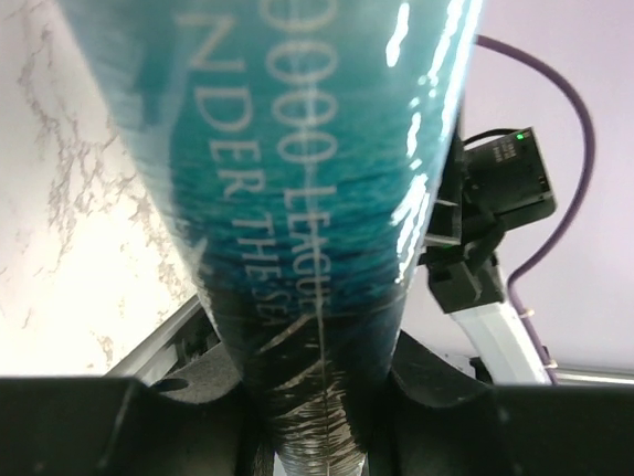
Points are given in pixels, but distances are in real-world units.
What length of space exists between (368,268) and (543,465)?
0.105 ft

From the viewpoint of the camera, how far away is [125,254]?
0.370 metres

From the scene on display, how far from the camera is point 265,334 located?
66mm

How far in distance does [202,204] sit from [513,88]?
71.9 cm

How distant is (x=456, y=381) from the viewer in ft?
0.249

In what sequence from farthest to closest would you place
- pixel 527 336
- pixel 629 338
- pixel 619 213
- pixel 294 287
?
pixel 629 338 > pixel 619 213 > pixel 527 336 > pixel 294 287

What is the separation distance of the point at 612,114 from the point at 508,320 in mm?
430

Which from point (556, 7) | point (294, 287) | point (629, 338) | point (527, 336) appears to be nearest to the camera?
point (294, 287)

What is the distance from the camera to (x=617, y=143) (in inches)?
25.41

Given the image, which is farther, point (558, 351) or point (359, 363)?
point (558, 351)

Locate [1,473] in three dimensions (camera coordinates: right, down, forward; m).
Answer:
(-0.022, 0.017, 0.030)

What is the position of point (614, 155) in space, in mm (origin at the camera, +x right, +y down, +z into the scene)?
(457, -127, 652)

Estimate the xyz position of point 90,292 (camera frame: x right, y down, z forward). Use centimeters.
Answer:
(-17.3, 4.1, 33.1)

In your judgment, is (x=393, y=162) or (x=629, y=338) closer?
(x=393, y=162)

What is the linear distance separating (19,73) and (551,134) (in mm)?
679

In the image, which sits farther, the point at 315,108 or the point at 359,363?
the point at 359,363

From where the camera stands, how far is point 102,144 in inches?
13.40

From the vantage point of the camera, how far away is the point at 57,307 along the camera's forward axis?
0.302 meters

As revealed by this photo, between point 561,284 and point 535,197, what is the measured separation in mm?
502

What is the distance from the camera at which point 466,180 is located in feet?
1.074

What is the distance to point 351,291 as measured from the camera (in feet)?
0.197

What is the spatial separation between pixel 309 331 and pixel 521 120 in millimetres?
712

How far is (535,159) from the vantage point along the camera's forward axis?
308 millimetres
